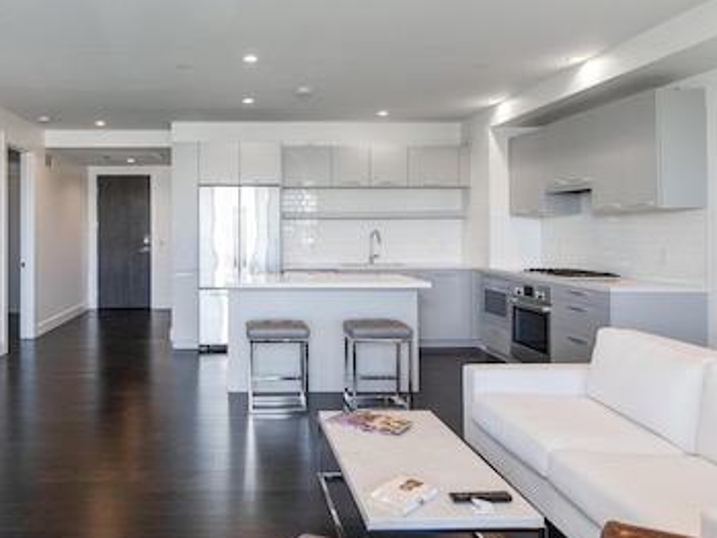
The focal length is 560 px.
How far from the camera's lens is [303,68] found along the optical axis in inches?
168

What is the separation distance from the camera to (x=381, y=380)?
4.69 metres

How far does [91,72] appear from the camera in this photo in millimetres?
4077

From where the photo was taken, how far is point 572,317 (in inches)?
187

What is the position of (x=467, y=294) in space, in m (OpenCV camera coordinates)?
(1.12, 0.25, 6.33)

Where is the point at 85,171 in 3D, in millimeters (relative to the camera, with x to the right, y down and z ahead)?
(-4283, -1522, 8200)

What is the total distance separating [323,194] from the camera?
21.8 feet

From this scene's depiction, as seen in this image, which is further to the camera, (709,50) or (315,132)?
(315,132)

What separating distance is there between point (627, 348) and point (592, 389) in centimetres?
31

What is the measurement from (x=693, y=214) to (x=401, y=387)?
2.46 metres

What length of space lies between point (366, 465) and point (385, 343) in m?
2.35

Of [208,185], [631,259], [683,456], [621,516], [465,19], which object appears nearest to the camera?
[621,516]

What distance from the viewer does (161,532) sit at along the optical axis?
8.11ft

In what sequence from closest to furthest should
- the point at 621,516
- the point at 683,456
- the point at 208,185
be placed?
the point at 621,516 → the point at 683,456 → the point at 208,185

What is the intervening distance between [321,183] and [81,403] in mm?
3452

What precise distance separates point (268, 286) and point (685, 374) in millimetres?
2728

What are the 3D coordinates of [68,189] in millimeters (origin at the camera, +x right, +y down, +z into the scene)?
(-4136, -1121, 7459)

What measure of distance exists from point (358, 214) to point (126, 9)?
13.2 feet

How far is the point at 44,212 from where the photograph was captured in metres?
6.44

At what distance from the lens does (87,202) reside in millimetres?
8294

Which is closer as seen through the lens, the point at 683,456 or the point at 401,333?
the point at 683,456

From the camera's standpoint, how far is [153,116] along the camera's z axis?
226 inches
